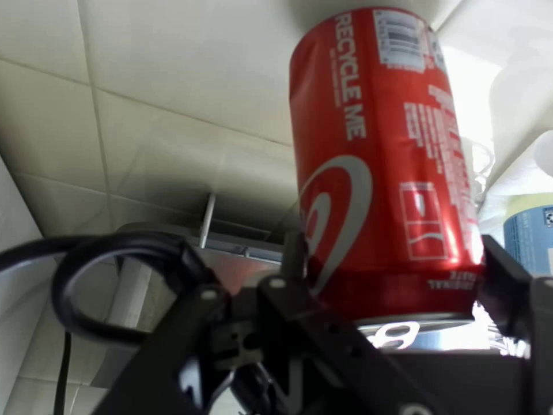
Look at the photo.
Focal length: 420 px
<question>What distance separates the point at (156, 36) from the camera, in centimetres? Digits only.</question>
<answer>21.4</answer>
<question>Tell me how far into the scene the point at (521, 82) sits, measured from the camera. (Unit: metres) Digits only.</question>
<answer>0.199</answer>
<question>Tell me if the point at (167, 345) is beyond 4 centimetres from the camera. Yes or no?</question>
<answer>yes</answer>
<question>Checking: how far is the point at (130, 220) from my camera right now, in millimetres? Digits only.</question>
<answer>446</answer>
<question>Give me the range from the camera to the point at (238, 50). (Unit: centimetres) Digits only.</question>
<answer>21.3</answer>
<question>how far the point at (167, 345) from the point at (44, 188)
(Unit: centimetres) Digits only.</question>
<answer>36.8</answer>
